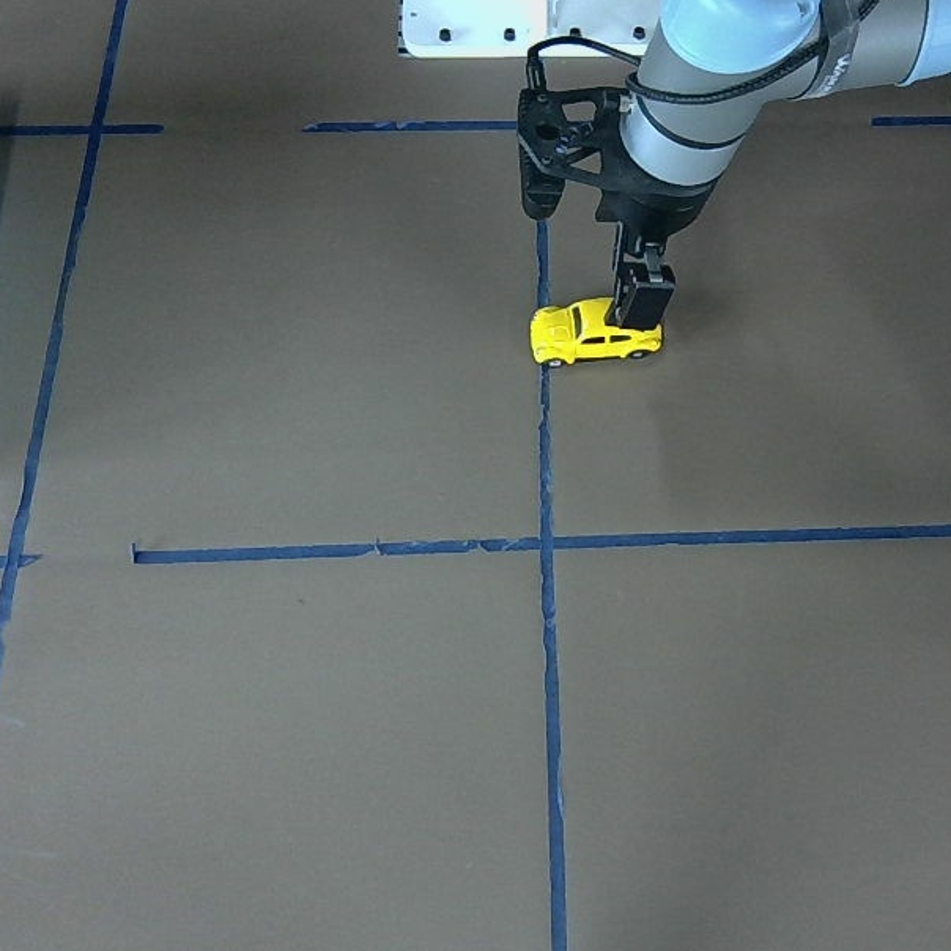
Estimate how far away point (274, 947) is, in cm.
71.4
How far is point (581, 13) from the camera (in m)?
1.027
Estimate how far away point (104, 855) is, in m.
0.730
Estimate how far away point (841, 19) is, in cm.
59.2
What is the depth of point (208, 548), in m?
0.818
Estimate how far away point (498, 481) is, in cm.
85.2
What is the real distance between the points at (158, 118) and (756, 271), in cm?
55.2
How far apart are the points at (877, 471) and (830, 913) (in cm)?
32.8
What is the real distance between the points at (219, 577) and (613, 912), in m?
0.373
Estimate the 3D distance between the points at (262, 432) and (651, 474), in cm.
30.9
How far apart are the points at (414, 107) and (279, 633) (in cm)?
49.2
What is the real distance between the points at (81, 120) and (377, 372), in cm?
37.6
